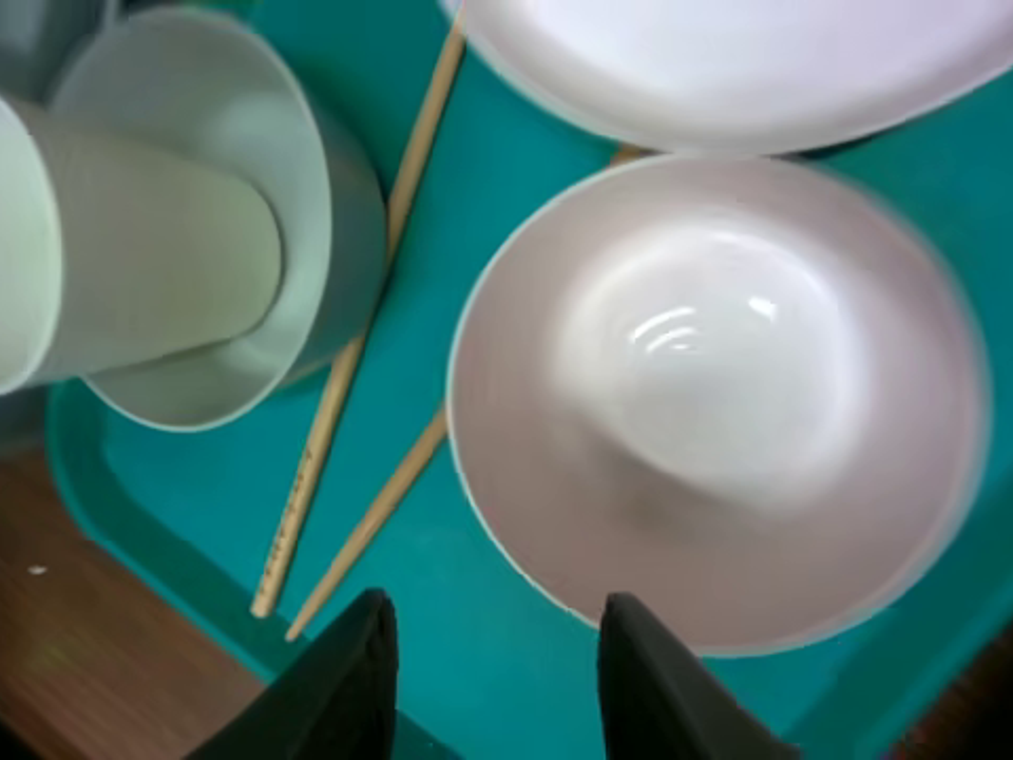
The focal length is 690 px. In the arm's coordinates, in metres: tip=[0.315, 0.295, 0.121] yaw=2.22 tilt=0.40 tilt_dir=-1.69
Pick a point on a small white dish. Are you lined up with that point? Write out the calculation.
Small white dish: pixel (722, 391)
Going straight down, the gripper lands at: (604, 441)
Gap right in the picture ≈ 0.031 m
Gap up in the picture ≈ 0.016 m
Picture right, in the arm's axes = (cos(yaw), sin(yaw)) = (cos(2.22), sin(2.22)) = (-0.605, 0.797)
Picture up, in the arm's axes = (-sin(yaw), cos(yaw)) = (-0.797, -0.605)
Move = gap right × picture right + gap up × picture up = 0.031 × (-0.605, 0.797) + 0.016 × (-0.797, -0.605) = (-0.032, 0.015) m
Target = tip + move = (0.315, 0.295) + (-0.032, 0.015) = (0.283, 0.310) m
Length of the move = √((-0.032)² + 0.015²) = 0.035 m
Lined up (within 0.02 m)? 0.035 ≥ 0.02, so no
